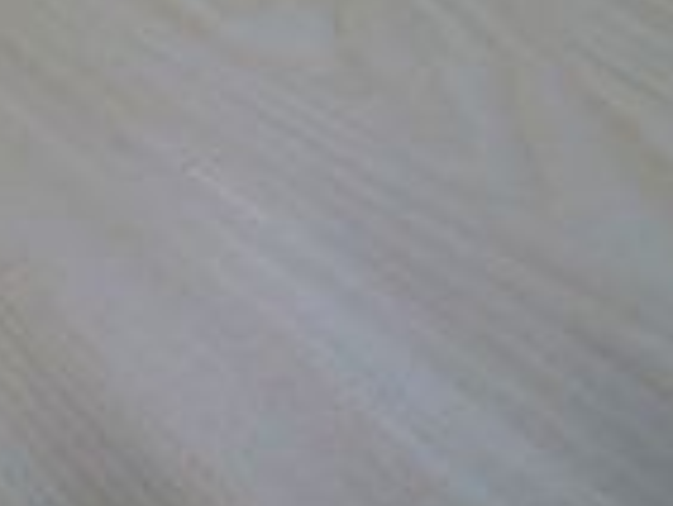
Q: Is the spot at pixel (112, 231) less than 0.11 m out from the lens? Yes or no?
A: no
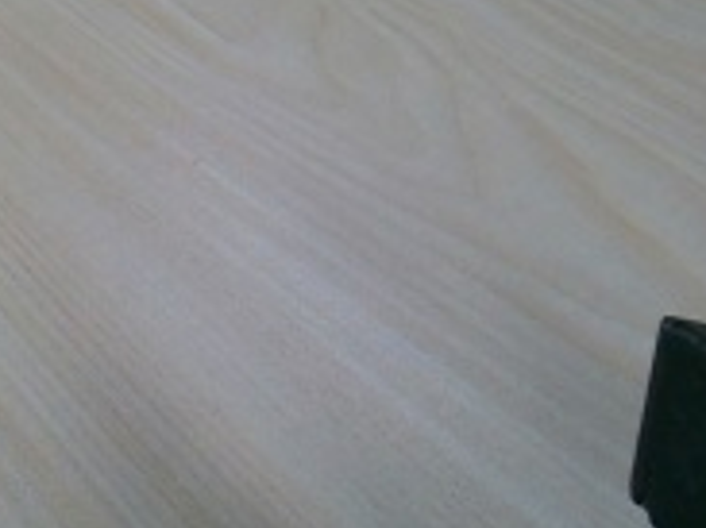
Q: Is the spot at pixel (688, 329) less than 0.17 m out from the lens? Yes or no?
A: yes
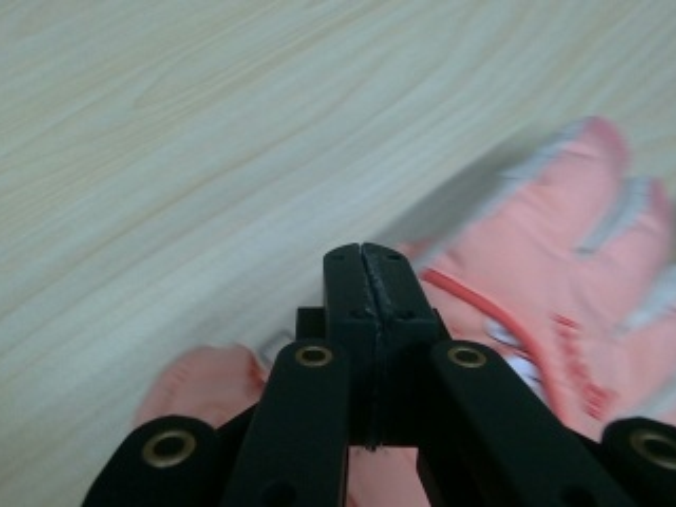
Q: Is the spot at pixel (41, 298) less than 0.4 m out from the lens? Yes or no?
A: yes
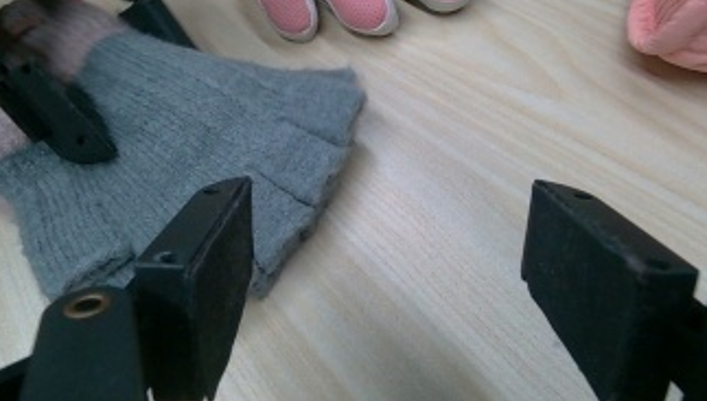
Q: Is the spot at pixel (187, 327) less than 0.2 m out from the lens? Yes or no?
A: yes
